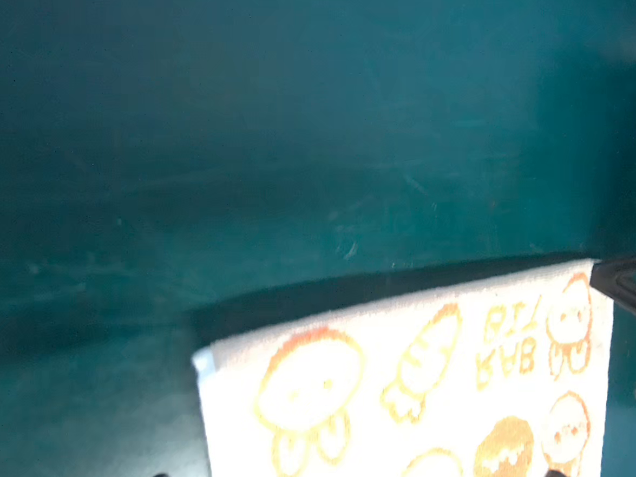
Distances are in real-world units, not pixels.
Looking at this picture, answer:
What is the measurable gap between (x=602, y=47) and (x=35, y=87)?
0.28 m

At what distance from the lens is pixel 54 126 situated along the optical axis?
4.91 inches

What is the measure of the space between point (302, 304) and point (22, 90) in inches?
4.38

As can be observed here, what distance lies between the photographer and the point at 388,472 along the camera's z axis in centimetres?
16.8

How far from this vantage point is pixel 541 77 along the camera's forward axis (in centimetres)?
19.5

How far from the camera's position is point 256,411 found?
143 millimetres

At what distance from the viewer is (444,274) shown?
182mm

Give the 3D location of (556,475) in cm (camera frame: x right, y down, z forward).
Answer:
(5.7, 5.3, 7.8)

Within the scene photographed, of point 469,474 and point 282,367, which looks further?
point 469,474

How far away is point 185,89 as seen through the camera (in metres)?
0.14

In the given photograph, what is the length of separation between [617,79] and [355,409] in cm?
25.0

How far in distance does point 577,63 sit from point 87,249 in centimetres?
26.1

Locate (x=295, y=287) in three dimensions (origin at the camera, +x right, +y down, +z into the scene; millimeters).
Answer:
(-8, 20, 155)

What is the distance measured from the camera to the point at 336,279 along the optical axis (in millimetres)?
162

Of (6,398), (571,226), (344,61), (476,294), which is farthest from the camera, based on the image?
(571,226)

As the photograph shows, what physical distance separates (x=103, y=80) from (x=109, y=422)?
109 millimetres

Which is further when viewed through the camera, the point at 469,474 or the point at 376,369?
the point at 469,474

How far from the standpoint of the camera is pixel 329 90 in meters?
0.15

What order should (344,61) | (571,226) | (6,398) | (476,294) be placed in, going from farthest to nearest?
1. (571,226)
2. (476,294)
3. (344,61)
4. (6,398)

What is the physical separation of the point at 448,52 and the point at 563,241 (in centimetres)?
13.1

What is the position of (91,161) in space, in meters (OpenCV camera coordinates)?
(-0.072, -0.023, 0.128)

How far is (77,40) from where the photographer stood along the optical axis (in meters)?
0.12
